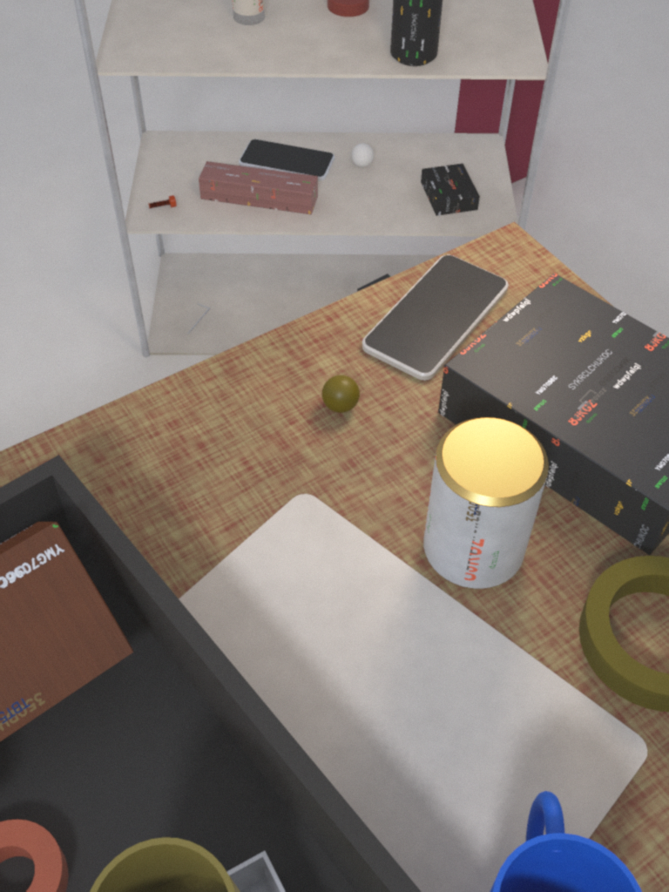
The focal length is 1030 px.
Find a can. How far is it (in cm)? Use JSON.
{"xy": [483, 501], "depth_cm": 65.3}
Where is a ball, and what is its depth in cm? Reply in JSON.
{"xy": [341, 394], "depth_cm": 81.7}
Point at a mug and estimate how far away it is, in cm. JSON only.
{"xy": [560, 858], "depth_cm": 54.0}
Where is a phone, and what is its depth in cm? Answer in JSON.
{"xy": [435, 317], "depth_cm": 89.8}
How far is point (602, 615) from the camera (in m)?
0.70
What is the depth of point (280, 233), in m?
1.64
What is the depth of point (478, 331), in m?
0.90
